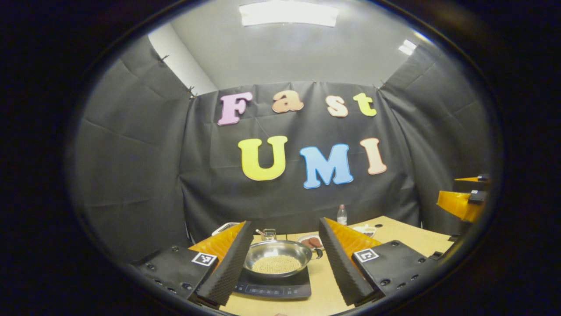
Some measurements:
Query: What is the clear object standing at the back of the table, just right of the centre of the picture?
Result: A clear bottle
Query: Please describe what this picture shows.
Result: A fisheye view shows two gripper fingers on either side of a metal pan on a black cooktop, with a table behind it and colourful letters spelling "Fast UMI" on a black backdrop.
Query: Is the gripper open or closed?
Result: It is open.
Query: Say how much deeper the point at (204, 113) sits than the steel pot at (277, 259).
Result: 56.5 centimeters
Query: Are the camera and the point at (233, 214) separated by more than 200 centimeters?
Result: No
